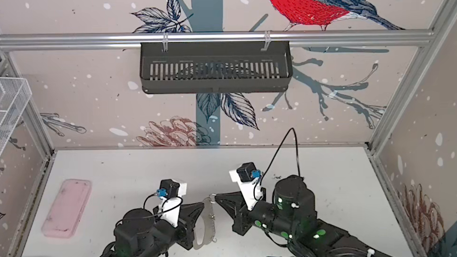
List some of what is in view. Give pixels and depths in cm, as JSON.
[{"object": "pink plastic case", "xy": [62, 220], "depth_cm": 103.0}]
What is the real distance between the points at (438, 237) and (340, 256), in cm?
58.5
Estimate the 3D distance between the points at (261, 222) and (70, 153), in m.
0.846
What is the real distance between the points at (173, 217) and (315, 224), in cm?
27.1
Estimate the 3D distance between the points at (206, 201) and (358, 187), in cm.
61.0
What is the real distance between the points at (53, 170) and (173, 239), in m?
0.701
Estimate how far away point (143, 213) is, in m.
0.619
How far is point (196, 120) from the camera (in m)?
1.220
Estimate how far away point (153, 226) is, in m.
0.608
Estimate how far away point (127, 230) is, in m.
0.591
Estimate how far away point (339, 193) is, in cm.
111.1
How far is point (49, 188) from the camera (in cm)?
114.8
